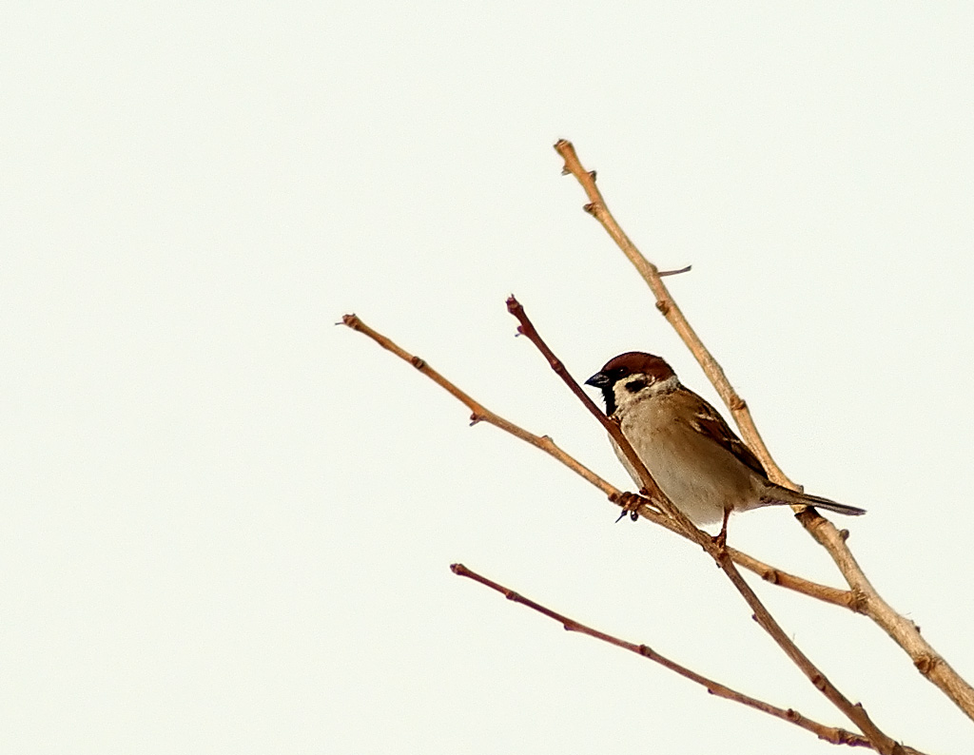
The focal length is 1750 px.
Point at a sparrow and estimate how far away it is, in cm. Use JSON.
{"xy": [689, 445], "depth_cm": 85.2}
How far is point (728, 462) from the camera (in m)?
0.84
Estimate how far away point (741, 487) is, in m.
0.82
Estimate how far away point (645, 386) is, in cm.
86.3
